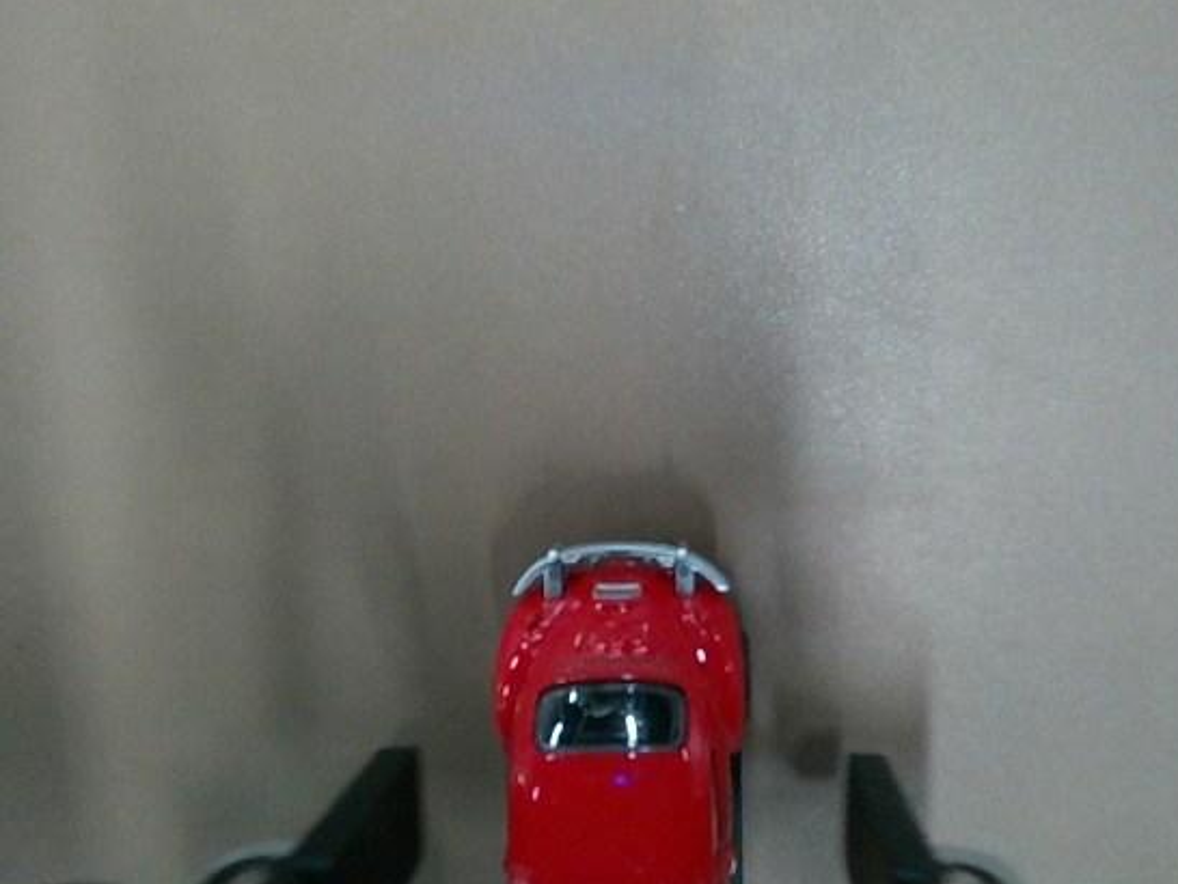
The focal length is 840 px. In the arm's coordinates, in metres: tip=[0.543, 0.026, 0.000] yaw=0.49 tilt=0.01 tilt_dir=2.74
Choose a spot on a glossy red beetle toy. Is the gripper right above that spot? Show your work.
Glossy red beetle toy: pixel (620, 811)
Spot straight below the gripper: (640, 783)
Gap right in the picture ≈ 0.000 m
Gap up in the picture ≈ 0.016 m, after correcting for the viewing angle (in raw pixels, the point is below the landing spot)
Picture right, in the arm's axes = (cos(yaw), sin(yaw)) = (cos(0.49), sin(0.49)) = (0.882, 0.471)
Picture up, in the arm's axes = (-sin(yaw), cos(yaw)) = (-0.471, 0.882)
Move = gap right × picture right + gap up × picture up = 0.000 × (0.882, 0.471) + 0.016 × (-0.471, 0.882) = (-0.008, 0.014) m
Target = tip + move = (0.543, 0.026) + (-0.008, 0.014) = (0.535, 0.040) m
Length of the move = √((-0.008)² + 0.014²) = 0.016 m
Lined up (within 0.02 m)? 0.016 < 0.02, so yes
